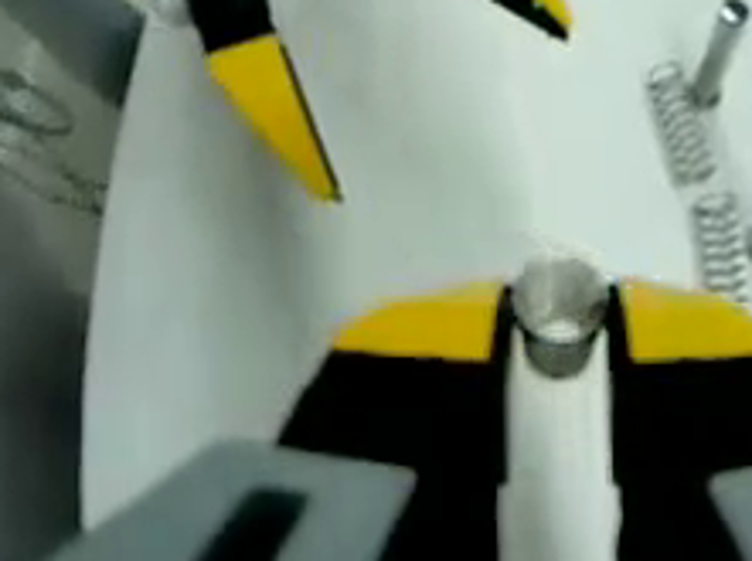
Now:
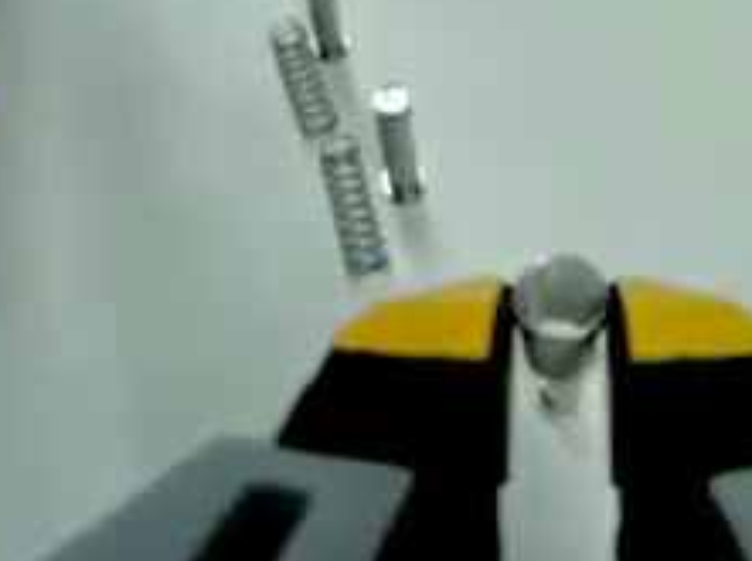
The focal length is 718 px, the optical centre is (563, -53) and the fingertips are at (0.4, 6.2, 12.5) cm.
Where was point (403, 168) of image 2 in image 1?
out of view
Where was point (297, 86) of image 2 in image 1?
[672, 130]
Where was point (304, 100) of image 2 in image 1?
[678, 144]
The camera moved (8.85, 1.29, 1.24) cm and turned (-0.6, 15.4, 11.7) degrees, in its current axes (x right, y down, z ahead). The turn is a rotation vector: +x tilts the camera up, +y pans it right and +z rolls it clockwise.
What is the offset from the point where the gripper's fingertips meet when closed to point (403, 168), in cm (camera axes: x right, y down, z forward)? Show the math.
In image 1: out of view, so can't triangulate
Depth ≈ 23.4 cm
Right of the camera ≈ -5.5 cm
Down from the camera ≈ 7.6 cm
From the fingertips = (right, down, depth) - fingertips = (-5.5, 7.6, 23.4) - (0.4, 6.2, 12.5) = (-5.9, 1.4, 10.9) cm
Between the fingers? no
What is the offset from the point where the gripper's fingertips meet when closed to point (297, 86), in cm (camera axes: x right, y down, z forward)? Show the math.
In image 1: (672, 130)
Lens distortion: too large to triangulate
Depth ≈ 27.3 cm
Right of the camera ≈ -10.7 cm
Down from the camera ≈ 5.6 cm
From the fingertips = (right, down, depth) - fingertips = (-10.7, 5.6, 27.3) - (0.4, 6.2, 12.5) = (-11.1, -0.6, 14.8) cm
Between the fingers? no
